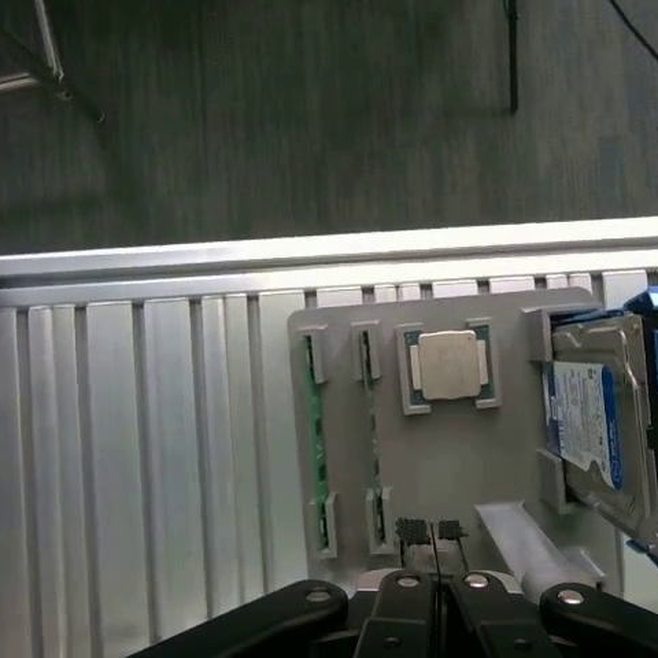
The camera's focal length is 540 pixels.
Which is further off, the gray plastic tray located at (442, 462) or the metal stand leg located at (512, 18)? metal stand leg
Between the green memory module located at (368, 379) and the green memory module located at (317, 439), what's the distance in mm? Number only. 51
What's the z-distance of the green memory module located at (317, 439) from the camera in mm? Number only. 345
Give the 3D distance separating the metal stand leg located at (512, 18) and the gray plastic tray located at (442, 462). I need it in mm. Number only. 1063
